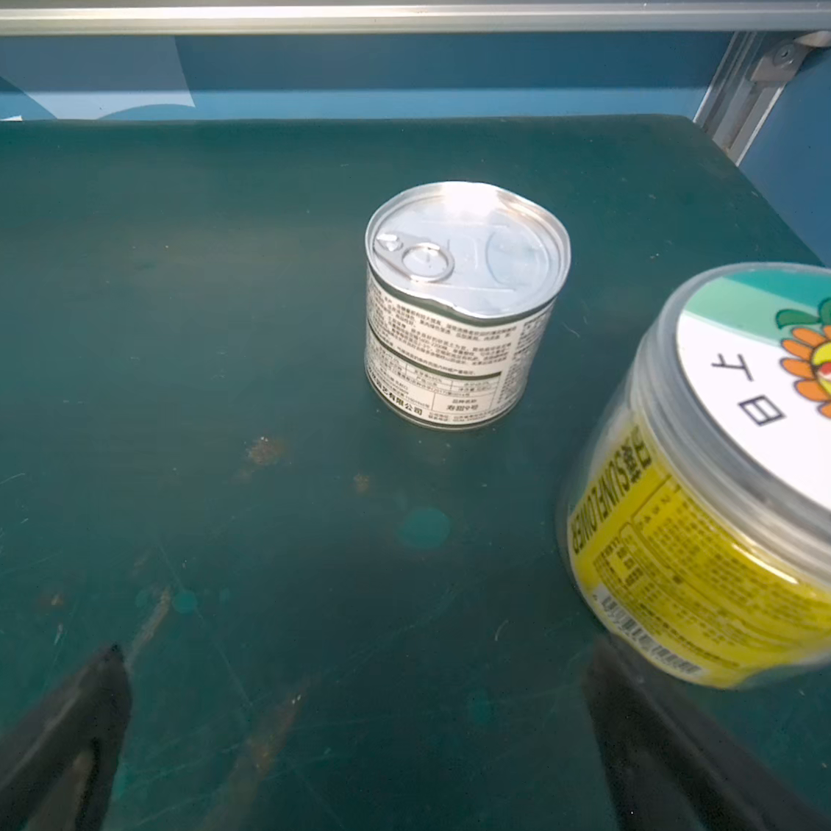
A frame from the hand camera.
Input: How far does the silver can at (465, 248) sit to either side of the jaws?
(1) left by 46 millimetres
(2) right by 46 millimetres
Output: 2
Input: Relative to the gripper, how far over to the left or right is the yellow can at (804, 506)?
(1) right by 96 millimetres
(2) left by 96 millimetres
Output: 1
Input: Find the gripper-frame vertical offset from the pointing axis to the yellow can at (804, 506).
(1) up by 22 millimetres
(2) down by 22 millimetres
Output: 1
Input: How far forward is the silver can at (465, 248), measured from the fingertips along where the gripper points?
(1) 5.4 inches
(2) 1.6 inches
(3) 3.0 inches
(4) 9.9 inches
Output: 1
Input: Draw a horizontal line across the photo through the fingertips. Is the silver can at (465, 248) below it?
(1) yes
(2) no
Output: 2
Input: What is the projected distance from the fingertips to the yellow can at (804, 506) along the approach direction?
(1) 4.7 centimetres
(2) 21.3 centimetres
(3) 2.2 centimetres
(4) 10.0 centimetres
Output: 3
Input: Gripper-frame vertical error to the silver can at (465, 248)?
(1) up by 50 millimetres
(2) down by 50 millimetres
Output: 1
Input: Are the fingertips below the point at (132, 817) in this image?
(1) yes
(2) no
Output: 2
